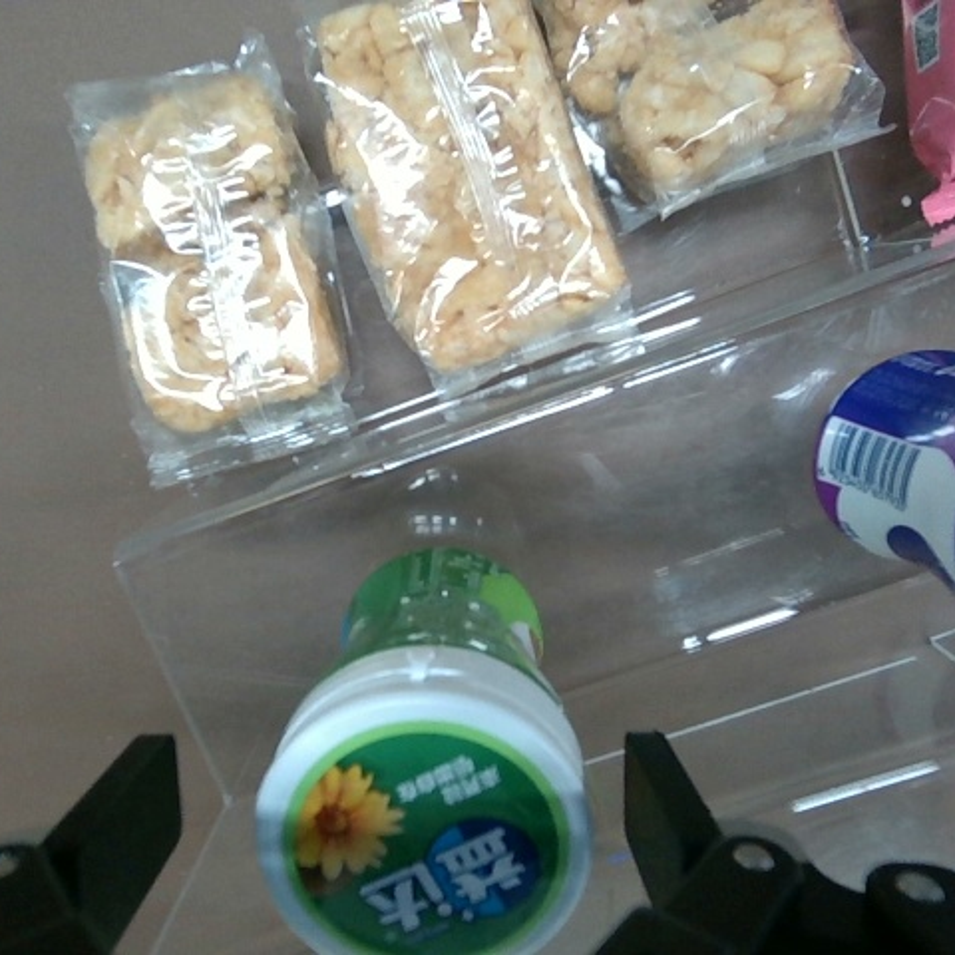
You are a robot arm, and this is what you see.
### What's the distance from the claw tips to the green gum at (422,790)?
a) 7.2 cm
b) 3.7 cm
b

